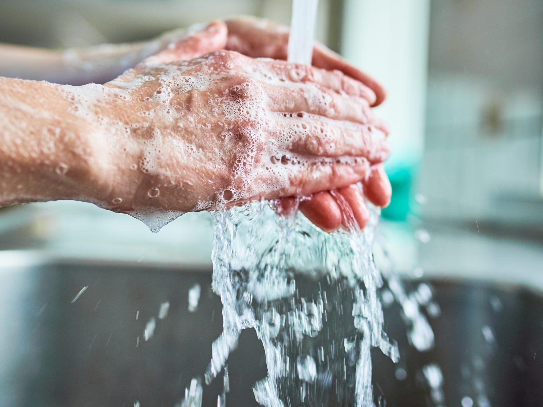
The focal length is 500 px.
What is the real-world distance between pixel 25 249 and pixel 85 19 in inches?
185

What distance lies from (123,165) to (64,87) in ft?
0.19

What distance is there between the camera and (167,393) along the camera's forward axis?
0.53m

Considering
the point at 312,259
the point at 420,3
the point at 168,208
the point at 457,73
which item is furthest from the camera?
the point at 420,3

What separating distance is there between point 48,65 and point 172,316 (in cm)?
34

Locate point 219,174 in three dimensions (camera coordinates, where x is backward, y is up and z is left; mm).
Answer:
(-305, 18, 32)

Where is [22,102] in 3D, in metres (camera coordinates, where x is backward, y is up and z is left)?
(-0.26, 0.05, 0.13)

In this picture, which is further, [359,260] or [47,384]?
[47,384]

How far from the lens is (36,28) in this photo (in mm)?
5042

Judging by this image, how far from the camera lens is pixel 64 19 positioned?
4.69 meters

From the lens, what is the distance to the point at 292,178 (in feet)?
1.14

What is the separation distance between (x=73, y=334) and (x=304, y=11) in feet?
1.33

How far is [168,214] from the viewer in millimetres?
308

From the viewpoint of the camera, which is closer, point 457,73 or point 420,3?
point 457,73

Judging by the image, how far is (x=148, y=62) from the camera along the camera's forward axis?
352 millimetres

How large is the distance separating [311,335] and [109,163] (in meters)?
0.30

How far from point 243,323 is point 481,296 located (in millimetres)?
252

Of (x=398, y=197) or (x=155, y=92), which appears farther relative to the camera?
(x=398, y=197)

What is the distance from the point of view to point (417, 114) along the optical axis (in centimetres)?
162

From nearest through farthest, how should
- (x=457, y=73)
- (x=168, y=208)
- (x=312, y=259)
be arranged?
(x=168, y=208) < (x=312, y=259) < (x=457, y=73)

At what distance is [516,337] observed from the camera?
516mm

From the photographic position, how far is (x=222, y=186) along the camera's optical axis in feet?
1.01

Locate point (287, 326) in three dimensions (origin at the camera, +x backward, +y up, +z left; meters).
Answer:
(-0.50, -0.12, -0.01)
